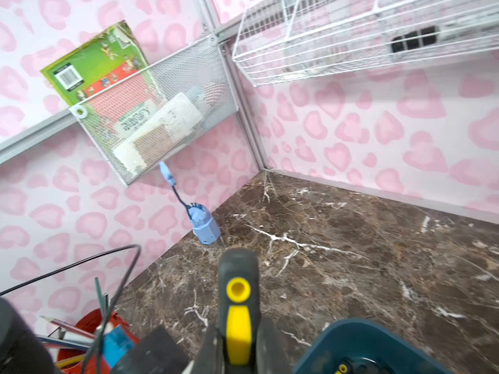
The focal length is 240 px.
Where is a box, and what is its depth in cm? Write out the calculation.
Position in the image: (107, 58)
Endpoints: (54, 88), (136, 41)
Apparent span = √((136 - 54)² + (88 - 41)²) = 95 px
Actual span ≈ 18.4 cm
Depth = focal length × actual span / apparent span = 240 × 18.4 / 95 = 46.5 cm
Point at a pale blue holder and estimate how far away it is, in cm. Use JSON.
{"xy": [205, 227], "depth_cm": 59.8}
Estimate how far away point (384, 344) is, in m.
0.27
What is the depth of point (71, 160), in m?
0.55
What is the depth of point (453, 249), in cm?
36.0
